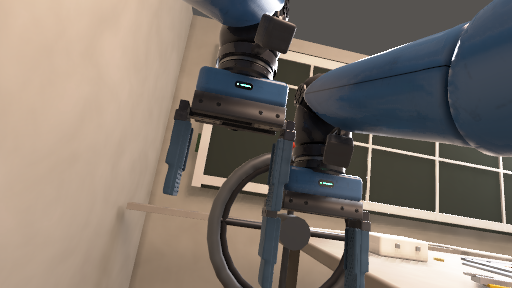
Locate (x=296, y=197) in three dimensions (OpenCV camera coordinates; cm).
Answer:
(4.5, 6.0, 28.7)

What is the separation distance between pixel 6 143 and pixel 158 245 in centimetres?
177.4

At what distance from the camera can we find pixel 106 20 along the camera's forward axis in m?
1.066

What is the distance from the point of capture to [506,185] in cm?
270.1

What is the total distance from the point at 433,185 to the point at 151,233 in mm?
2734

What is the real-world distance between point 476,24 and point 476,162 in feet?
11.186

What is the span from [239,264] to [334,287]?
74.93 inches

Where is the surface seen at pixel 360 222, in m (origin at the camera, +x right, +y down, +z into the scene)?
(0.123, 0.093, 0.302)

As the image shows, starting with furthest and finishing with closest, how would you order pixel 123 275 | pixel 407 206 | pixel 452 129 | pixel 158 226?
pixel 407 206 → pixel 158 226 → pixel 123 275 → pixel 452 129

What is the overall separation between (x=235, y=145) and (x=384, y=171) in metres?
1.483

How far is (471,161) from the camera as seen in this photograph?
2693 mm

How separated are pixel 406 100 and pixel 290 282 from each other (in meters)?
1.692

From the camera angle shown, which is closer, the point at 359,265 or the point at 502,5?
the point at 502,5

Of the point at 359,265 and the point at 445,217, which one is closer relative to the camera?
the point at 359,265

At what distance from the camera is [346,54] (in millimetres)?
2887

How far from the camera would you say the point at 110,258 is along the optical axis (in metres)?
1.599

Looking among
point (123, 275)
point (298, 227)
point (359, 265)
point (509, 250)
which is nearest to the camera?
point (359, 265)

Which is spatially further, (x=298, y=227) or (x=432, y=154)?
(x=432, y=154)

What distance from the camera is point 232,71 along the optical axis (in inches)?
10.40

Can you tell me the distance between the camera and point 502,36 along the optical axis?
0.108 meters

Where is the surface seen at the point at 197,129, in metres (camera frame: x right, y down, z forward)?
(-0.563, -0.139, 2.465)

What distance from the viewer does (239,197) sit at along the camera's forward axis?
2.401 m

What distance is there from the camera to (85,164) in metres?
1.105
